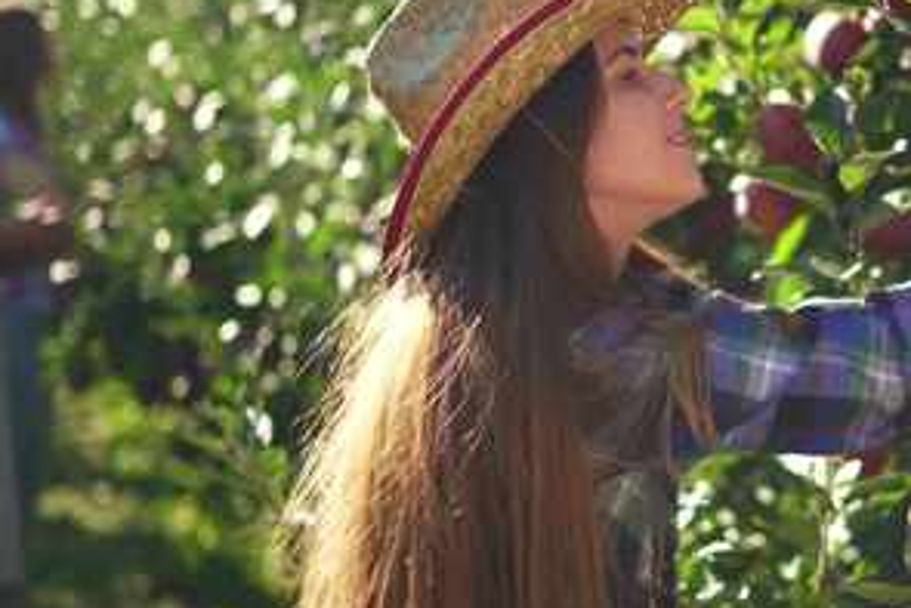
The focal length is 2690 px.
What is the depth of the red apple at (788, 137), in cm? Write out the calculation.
Edges: (790, 104), (790, 167)
Real size ≈ 5.9 cm
Apparent size = 167 - 104 = 63 px
Depth = focal length × real size / apparent size = 2690 × 5.9 / 63 = 251.9 cm
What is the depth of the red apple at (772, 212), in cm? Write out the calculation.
Edges: (742, 186), (789, 224)
Real size ≈ 5.9 cm
Apparent size = √((789 - 742)² + (224 - 186)²) = 60 px
Depth = focal length × real size / apparent size = 2690 × 5.9 / 60 = 264.5 cm
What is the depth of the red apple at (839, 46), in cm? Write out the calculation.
Edges: (803, 40), (867, 40)
Real size ≈ 6.0 cm
Apparent size = 867 - 803 = 64 px
Depth = focal length × real size / apparent size = 2690 × 6.0 / 64 = 252.2 cm
